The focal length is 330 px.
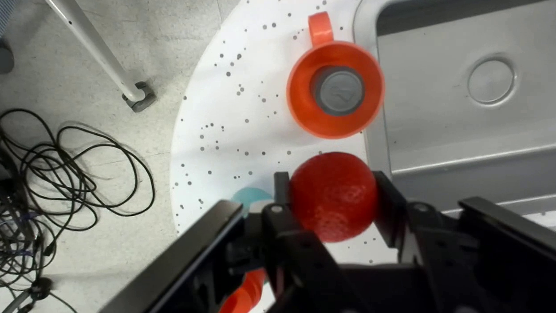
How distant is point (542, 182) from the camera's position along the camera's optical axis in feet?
0.871

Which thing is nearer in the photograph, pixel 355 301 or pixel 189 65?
pixel 355 301

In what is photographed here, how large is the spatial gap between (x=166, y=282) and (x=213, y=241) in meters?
0.020

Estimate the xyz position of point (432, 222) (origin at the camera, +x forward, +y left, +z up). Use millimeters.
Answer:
(116, -55, -24)

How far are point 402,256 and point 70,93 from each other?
0.948 m

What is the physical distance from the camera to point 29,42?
81.0 centimetres

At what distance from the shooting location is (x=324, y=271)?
3.31 inches

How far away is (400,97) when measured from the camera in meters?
0.296

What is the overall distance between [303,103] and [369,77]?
0.137ft

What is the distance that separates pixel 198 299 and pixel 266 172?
17.4 centimetres

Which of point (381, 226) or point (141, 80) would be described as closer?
point (381, 226)

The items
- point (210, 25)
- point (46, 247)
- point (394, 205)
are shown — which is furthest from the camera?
point (46, 247)

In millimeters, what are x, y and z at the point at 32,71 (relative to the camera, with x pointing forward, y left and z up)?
(832, 628, 217)

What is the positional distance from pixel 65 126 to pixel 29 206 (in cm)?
28.1

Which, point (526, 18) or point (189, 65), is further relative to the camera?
point (189, 65)

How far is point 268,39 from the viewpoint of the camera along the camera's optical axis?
23.0 centimetres

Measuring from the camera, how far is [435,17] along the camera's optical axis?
10.61 inches

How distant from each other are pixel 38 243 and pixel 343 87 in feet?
3.723

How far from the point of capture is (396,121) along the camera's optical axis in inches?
11.91

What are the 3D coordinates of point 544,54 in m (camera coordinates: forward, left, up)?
(0.275, -0.225, 0.086)

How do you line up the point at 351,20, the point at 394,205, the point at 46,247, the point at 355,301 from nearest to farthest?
the point at 355,301
the point at 394,205
the point at 351,20
the point at 46,247

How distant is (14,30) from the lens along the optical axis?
0.803 m

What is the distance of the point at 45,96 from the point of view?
84.9 cm
